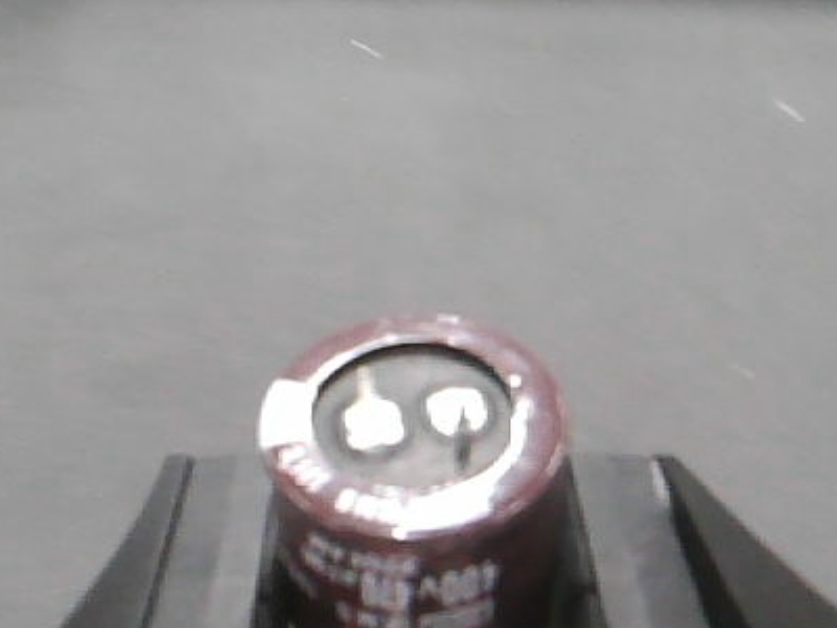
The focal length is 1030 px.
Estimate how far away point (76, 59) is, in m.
0.762
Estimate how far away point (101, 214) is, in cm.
63.5
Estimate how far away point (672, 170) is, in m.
0.670
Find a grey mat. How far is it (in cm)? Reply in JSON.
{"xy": [1, 245], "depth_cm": 61.3}
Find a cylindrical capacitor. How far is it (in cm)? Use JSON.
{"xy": [413, 516], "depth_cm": 9.7}
